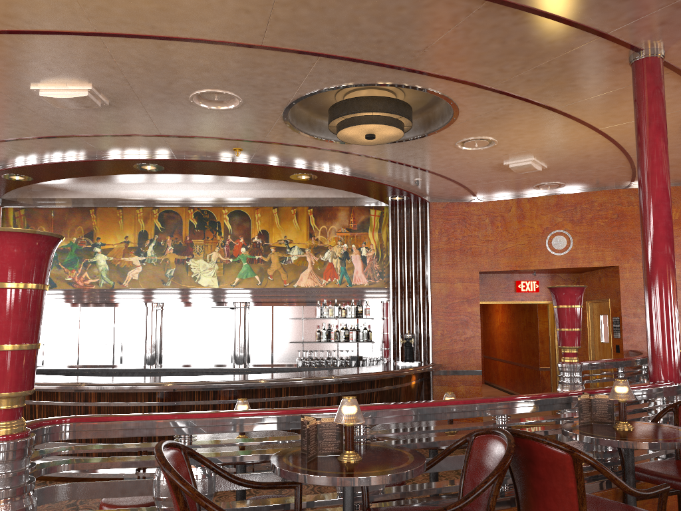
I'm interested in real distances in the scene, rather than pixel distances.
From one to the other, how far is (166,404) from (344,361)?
11.3 feet

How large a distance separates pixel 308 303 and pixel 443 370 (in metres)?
2.41

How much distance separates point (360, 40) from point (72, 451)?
3083 millimetres

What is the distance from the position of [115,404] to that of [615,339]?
265 inches

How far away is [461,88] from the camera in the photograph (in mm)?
4918

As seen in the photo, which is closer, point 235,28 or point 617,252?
point 235,28

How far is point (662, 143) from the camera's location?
4.14 m

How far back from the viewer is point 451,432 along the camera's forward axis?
3813 millimetres

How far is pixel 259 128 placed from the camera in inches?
232

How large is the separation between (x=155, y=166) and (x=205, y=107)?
2054 millimetres

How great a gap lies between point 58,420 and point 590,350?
8599 mm

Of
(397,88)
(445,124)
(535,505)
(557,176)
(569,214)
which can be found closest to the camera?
(535,505)

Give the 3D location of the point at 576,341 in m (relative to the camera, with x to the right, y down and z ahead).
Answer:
(2.33, 0.77, 5.83)

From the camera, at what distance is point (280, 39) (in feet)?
13.3

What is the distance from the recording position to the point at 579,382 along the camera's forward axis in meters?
5.78

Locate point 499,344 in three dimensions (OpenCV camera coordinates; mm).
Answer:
(3890, 1968, 14402)

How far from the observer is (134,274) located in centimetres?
948

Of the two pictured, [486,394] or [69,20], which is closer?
[69,20]

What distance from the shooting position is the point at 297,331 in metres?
9.62

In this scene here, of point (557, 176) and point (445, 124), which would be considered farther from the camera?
point (557, 176)

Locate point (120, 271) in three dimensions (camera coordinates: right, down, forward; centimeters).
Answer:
(-355, 12, 948)

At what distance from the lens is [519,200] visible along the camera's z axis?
9.07 meters

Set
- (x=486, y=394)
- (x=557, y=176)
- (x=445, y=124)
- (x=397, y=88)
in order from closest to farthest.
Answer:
(x=397, y=88), (x=445, y=124), (x=557, y=176), (x=486, y=394)
